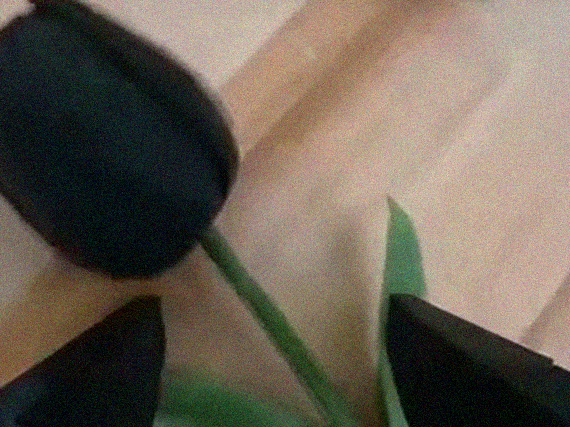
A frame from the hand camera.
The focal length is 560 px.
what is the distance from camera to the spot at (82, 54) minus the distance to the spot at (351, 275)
-0.04 m
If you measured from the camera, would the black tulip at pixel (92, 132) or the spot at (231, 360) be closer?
the black tulip at pixel (92, 132)
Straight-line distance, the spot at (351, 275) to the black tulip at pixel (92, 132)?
0.07 m
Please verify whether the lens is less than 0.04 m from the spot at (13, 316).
no
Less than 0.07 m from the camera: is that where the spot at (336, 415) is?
no
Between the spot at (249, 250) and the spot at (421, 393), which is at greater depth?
the spot at (249, 250)
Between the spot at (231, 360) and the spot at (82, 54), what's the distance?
0.06 m
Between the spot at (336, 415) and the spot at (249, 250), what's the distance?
0.04 m
